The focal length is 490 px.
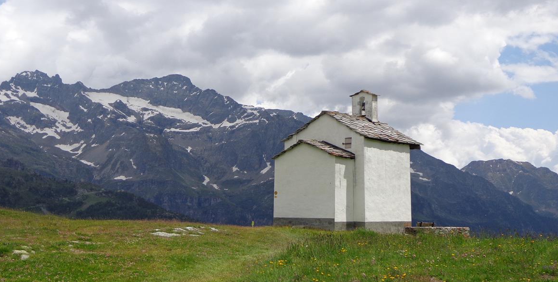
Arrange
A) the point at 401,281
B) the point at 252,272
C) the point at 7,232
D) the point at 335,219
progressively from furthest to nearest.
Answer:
the point at 335,219 > the point at 7,232 > the point at 252,272 > the point at 401,281

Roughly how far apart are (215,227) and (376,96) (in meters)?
27.9

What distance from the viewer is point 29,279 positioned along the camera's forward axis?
19306 millimetres

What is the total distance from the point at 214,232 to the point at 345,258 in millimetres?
15737

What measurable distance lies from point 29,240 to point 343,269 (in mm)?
17374

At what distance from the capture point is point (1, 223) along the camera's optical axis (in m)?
32.0

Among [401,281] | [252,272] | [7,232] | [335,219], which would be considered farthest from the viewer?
[335,219]

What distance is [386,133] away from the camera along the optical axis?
5241 cm

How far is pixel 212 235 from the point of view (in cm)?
3330

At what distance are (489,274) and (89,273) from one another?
15.9 meters

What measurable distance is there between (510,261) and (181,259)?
14.9 m

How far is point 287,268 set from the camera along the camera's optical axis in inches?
800

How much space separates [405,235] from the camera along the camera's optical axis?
30.4 m

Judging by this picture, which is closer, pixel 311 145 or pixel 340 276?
pixel 340 276

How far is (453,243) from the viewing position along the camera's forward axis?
958 inches

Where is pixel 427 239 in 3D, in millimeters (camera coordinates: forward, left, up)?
(27141, -8151, -5388)

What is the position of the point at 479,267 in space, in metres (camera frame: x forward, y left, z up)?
(18.27, -7.41, -4.68)

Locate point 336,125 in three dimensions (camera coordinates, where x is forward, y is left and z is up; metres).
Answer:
(49.69, -5.83, 1.52)

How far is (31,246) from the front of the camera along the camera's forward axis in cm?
2404

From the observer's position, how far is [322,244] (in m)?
24.4

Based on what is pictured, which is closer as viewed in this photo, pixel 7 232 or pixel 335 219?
pixel 7 232

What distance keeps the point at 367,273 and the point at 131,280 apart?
31.9 ft

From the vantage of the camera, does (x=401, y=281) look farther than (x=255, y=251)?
No
